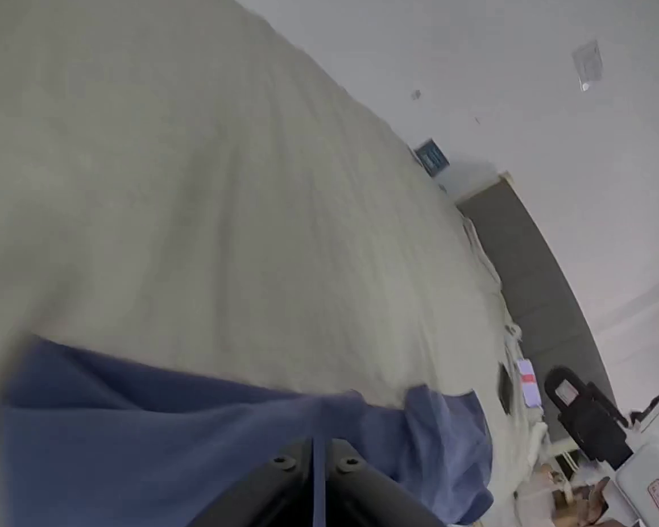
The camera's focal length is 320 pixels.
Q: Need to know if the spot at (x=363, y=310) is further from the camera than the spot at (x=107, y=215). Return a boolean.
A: True
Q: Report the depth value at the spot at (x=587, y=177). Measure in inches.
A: 59.7 inches.
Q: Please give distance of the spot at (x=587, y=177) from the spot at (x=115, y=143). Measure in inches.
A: 86.8 inches.
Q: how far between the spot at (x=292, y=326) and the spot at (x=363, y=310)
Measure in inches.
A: 4.5 inches.
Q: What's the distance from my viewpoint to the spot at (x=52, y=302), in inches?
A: 4.6 inches.
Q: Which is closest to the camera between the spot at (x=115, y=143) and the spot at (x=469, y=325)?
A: The spot at (x=115, y=143).
